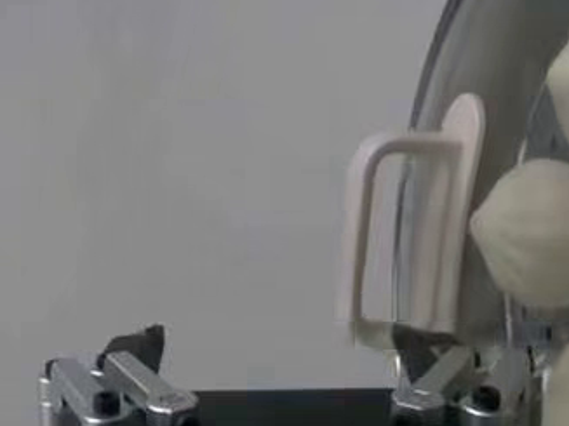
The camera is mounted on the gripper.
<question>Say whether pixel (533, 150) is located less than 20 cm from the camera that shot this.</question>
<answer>No.</answer>
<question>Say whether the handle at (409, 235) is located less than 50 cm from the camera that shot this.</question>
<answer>Yes.</answer>
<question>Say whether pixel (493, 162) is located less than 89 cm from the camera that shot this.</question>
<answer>Yes.</answer>
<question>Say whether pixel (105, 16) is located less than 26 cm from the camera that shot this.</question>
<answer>No.</answer>
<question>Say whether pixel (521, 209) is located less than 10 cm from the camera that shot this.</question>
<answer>No.</answer>
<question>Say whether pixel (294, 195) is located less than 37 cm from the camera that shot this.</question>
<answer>No.</answer>
